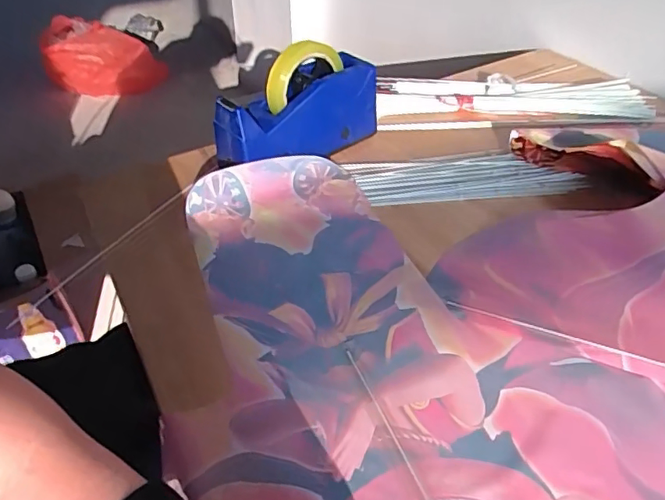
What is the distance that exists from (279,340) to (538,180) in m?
0.362

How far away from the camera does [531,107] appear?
75.5 cm

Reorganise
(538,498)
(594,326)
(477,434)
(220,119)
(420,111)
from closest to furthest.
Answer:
(538,498)
(477,434)
(594,326)
(220,119)
(420,111)

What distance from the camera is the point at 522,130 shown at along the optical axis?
658 mm

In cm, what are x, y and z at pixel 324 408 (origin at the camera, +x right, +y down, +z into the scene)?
(-0.6, 12.0, 40.7)

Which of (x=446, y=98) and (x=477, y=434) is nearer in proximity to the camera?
(x=477, y=434)

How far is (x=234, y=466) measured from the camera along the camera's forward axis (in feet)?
1.232

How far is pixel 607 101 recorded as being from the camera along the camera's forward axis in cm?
74.3

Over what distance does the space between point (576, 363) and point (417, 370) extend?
0.405ft

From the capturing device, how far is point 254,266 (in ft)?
1.746

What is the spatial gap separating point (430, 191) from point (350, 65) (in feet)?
0.595

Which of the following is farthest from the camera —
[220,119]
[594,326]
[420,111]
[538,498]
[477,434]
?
[420,111]

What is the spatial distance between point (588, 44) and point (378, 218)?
31.79 inches

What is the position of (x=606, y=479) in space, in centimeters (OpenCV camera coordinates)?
(18.4, 15.4, 36.2)

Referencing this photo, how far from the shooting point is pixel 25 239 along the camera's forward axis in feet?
3.525

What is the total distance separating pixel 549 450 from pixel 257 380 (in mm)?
221

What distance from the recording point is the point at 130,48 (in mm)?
1990

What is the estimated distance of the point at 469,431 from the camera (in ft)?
1.287

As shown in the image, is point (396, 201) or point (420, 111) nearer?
point (396, 201)

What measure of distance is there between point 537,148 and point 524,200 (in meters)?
0.088

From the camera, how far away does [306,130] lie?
2.064 ft

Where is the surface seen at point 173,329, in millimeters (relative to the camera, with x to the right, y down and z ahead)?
(-136, 68, 461)

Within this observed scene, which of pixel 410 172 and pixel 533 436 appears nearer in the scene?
pixel 533 436
